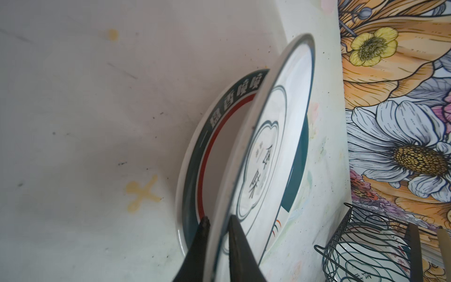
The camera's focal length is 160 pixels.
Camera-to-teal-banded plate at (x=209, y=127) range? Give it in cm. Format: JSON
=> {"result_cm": 10.7}
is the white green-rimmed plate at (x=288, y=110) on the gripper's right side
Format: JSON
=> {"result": true}
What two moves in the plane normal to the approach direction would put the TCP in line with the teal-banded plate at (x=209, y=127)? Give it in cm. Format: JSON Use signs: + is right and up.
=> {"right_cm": -0.5, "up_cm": 4.5}
